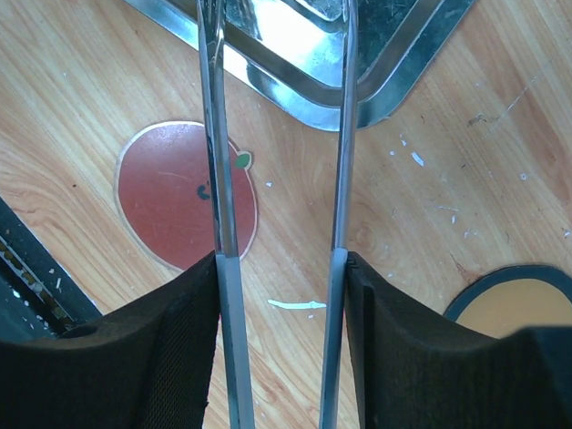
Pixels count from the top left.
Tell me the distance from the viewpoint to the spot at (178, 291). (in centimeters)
10.2 centimeters.
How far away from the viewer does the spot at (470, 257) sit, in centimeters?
Close to 20.8 centimeters.
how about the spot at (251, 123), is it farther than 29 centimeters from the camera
no
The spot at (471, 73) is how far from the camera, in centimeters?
The depth is 18.2 centimeters.
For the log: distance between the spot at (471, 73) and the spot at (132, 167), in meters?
Around 0.182 meters, point to point.
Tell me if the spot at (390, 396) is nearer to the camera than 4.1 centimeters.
no
